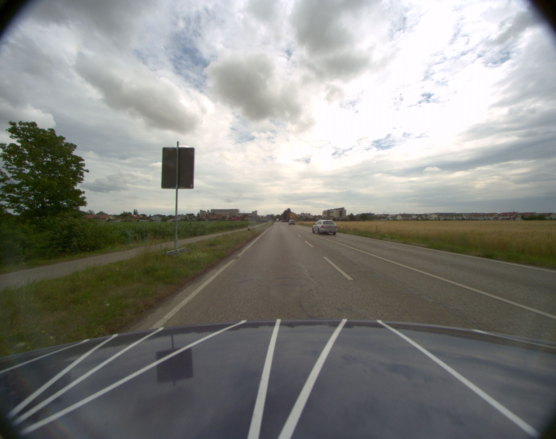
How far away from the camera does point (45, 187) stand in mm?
9130

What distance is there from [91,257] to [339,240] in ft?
48.3

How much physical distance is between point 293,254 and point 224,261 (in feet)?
10.4

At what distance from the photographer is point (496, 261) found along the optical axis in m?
7.21

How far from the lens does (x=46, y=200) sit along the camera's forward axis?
1033 cm

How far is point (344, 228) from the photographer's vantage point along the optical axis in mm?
26020

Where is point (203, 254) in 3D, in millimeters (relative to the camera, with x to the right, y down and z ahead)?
(-3255, 1396, 8369)

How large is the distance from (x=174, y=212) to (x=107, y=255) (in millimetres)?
5572

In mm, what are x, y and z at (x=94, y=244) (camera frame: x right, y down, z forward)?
(-10052, 1220, 10625)

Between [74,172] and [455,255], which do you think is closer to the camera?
[455,255]

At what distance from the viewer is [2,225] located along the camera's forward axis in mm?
8179

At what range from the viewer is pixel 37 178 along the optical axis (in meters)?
9.35

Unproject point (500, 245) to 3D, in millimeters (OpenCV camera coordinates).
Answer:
(9700, 1050, 8546)

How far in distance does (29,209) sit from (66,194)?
4.93 ft

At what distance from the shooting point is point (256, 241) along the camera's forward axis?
15107mm

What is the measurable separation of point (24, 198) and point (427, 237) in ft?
68.5

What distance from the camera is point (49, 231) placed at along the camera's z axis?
29.1 feet

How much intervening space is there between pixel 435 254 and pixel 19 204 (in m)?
19.5

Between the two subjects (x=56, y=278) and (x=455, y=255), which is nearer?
(x=56, y=278)

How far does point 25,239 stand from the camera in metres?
7.78

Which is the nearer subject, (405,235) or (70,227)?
(70,227)

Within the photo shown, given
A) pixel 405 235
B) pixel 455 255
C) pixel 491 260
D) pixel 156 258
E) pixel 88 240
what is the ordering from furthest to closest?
pixel 405 235, pixel 88 240, pixel 455 255, pixel 491 260, pixel 156 258

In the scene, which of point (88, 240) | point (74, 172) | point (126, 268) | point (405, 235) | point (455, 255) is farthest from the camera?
point (405, 235)
